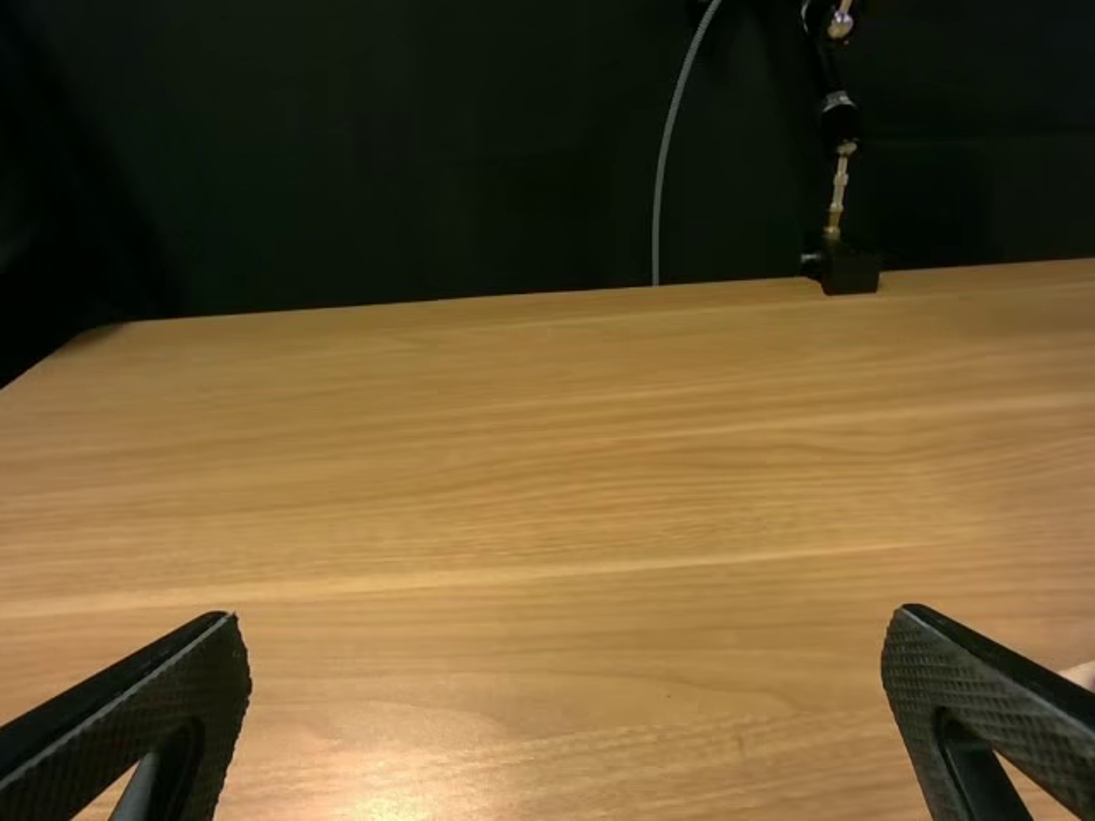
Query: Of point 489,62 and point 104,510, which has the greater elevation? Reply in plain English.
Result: Point 489,62 is higher.
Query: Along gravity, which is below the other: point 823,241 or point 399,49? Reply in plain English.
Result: It's point 823,241.
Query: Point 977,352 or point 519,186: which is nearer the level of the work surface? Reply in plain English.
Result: It's point 977,352.
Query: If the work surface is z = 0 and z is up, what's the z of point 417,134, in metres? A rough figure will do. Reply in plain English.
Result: It's 0.13 metres up.
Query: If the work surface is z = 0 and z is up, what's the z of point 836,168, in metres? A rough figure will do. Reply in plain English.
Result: It's 0.09 metres up.
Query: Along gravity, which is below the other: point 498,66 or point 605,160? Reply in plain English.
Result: Point 605,160 is lower.
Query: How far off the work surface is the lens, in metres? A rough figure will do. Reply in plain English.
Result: The camera is at 0.22 metres.
